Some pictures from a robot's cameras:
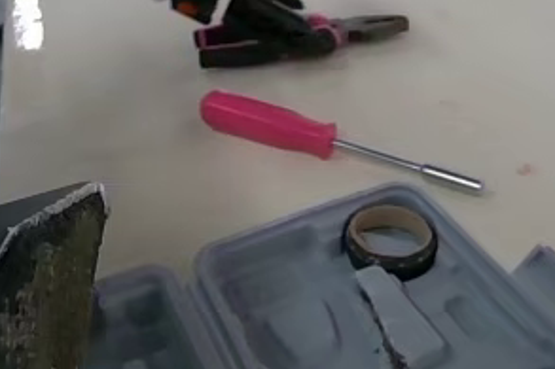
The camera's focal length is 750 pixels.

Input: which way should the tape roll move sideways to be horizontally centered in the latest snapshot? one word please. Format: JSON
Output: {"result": "left"}
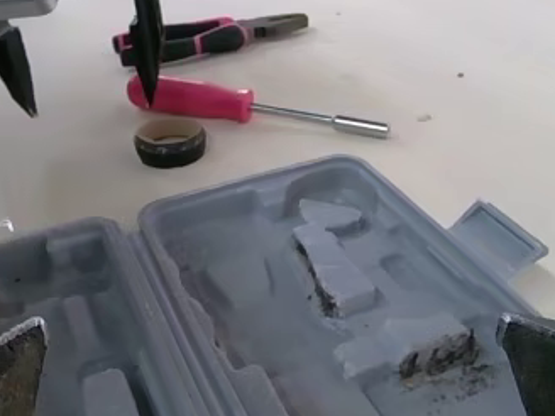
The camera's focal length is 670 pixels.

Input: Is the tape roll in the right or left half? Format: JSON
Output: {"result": "left"}
